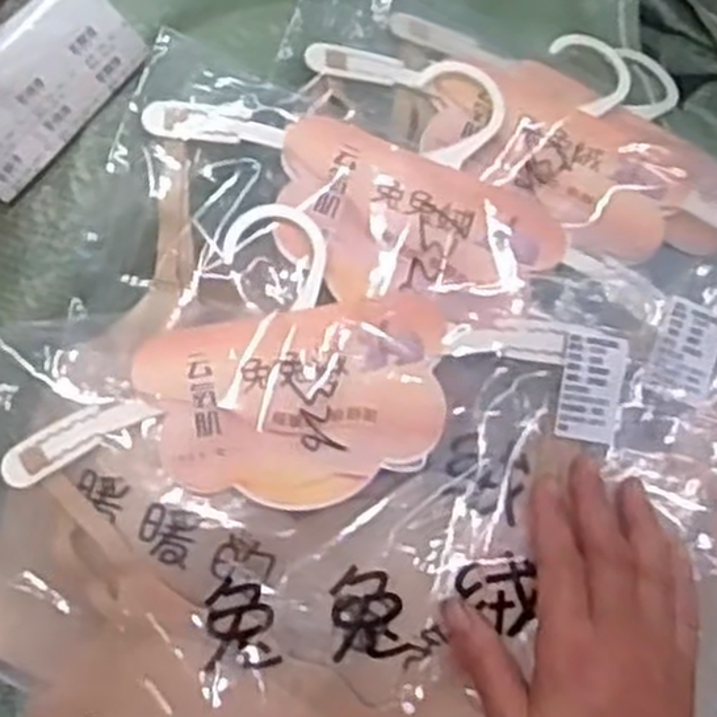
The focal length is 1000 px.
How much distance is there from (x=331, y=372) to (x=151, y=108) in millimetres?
162

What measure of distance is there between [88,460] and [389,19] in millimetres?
292

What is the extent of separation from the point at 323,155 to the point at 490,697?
263 millimetres

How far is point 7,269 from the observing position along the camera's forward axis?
0.496 m

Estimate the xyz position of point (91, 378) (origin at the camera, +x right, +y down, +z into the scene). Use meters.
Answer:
(-0.129, 0.009, 0.472)

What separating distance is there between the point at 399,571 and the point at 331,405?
0.082 m

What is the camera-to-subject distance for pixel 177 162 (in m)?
0.490

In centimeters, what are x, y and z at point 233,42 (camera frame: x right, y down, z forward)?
(-6.7, -16.8, 51.7)

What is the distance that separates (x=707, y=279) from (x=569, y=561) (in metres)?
0.166

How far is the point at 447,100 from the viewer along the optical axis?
541 mm

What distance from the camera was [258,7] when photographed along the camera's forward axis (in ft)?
1.711

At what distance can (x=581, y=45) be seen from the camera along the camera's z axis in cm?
58.7

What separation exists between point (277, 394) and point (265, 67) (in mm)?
176

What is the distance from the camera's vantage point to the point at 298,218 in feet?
1.582

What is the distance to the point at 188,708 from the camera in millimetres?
469

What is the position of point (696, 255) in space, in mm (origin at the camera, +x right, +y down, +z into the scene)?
(172, -55, 547)

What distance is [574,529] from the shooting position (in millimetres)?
477

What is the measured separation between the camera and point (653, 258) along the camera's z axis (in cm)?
54.2
